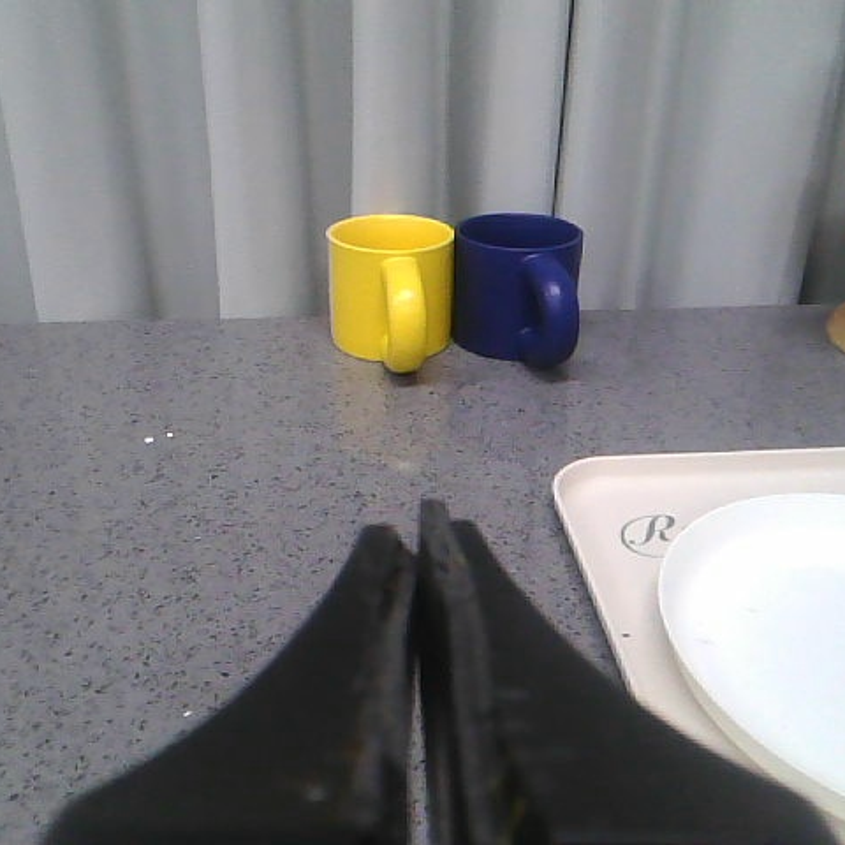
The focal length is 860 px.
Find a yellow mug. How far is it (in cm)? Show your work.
Location: (389, 259)
Edges: (330, 293), (451, 293)
Size in pixels = 451 - 330 = 121 px
Actual size ~ 8.5 cm
Depth = focal length * actual size / size in pixels = 860 * 8.5 / 121 = 60.4 cm
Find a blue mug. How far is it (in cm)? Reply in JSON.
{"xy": [514, 307], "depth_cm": 58.3}
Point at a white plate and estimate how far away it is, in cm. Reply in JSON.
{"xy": [817, 608], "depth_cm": 37.4}
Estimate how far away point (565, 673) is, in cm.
7.9
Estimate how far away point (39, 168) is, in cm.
61.5
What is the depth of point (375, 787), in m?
0.062
